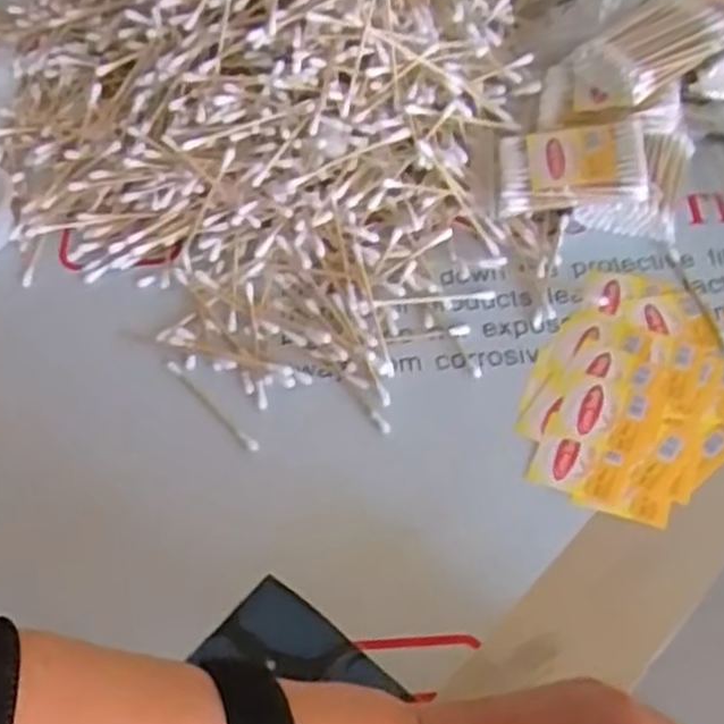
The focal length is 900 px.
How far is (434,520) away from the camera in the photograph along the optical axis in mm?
403

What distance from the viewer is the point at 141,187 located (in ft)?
1.67

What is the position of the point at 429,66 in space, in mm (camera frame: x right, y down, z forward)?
(36, -158, 491)

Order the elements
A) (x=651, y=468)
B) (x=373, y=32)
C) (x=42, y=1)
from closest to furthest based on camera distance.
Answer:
(x=651, y=468) → (x=373, y=32) → (x=42, y=1)

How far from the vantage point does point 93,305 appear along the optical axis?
0.50 m

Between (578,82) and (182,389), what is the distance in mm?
278

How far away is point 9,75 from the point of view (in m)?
0.59

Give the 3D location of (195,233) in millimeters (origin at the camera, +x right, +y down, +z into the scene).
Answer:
(-90, -69, 493)

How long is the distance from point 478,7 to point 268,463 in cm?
28.7

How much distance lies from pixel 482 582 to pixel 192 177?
265mm

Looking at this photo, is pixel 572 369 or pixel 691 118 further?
pixel 691 118

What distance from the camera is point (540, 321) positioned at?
0.46 metres

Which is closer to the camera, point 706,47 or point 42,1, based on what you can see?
point 706,47

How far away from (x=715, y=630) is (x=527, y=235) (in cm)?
49.6

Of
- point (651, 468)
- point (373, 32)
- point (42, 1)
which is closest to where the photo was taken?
point (651, 468)

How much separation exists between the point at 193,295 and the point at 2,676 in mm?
276

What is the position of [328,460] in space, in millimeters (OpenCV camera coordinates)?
(-16, 47, 425)

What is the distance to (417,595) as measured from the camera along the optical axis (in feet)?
1.25

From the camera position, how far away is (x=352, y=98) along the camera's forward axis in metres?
0.49

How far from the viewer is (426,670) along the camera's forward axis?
0.36 metres

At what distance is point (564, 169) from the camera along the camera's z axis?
1.546 feet

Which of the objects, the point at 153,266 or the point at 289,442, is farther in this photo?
the point at 153,266

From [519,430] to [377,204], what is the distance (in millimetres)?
148
